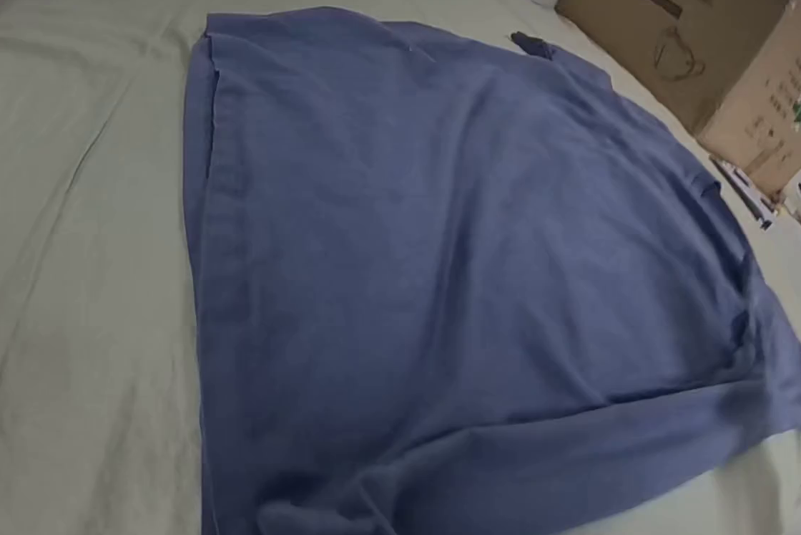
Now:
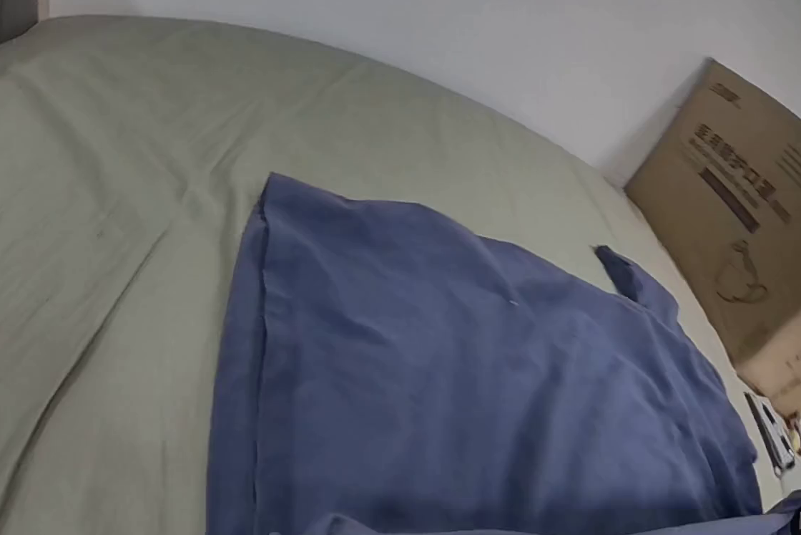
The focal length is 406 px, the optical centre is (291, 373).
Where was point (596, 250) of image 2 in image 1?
[511, 35]
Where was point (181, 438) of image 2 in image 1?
[180, 146]
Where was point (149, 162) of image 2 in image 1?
[113, 41]
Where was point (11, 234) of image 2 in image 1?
[25, 103]
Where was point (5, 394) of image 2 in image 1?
[49, 165]
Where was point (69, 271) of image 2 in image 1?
[77, 102]
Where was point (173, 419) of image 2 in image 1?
[172, 139]
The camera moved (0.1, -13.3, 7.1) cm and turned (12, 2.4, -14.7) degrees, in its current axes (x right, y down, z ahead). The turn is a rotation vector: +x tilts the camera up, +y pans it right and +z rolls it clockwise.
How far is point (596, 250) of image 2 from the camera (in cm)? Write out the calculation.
Same point in image 1: (511, 35)
Lens distortion: too large to triangulate
Depth ≈ 41.3 cm
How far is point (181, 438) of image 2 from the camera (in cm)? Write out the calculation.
Same point in image 1: (180, 146)
Lens distortion: too large to triangulate
Depth ≈ 16.9 cm
